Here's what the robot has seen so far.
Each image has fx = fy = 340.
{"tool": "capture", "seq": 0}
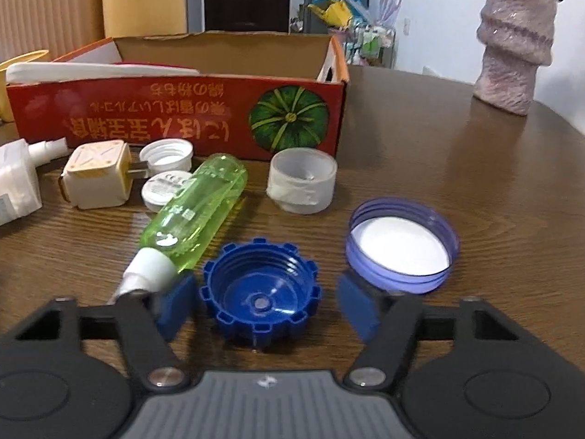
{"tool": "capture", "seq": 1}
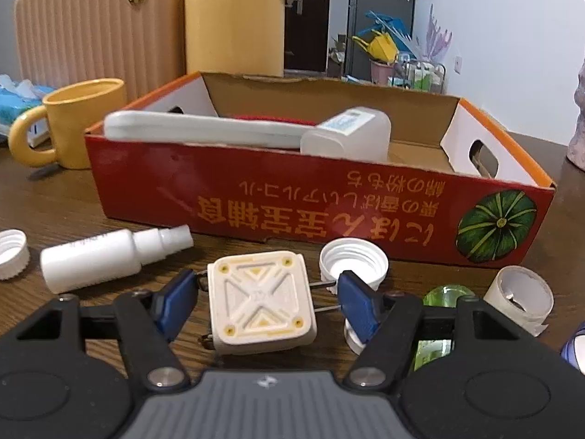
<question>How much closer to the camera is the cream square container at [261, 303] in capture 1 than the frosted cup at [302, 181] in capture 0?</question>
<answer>87 millimetres</answer>
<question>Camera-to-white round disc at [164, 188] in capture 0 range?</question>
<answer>approx. 227 millimetres</answer>
